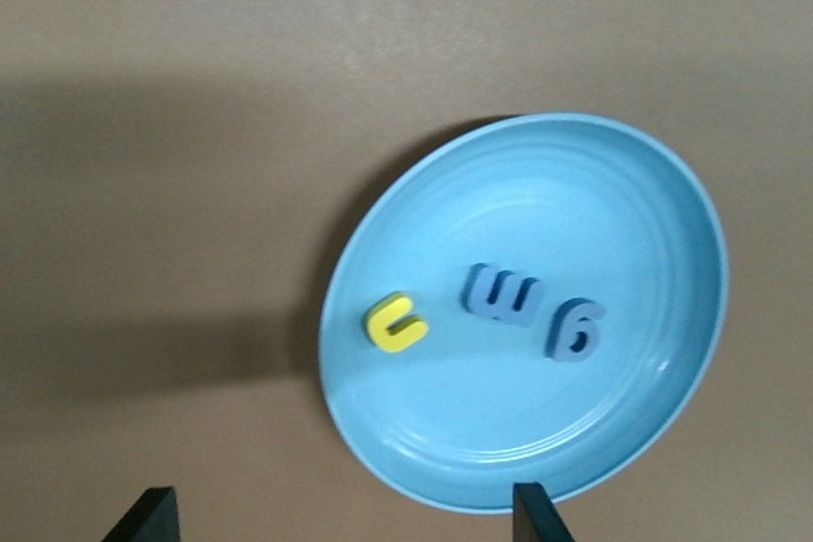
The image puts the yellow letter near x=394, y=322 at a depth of 10.3 inches.
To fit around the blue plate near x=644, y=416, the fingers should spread 7.7 inches.
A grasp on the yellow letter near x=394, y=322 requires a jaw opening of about 0.9 inches.
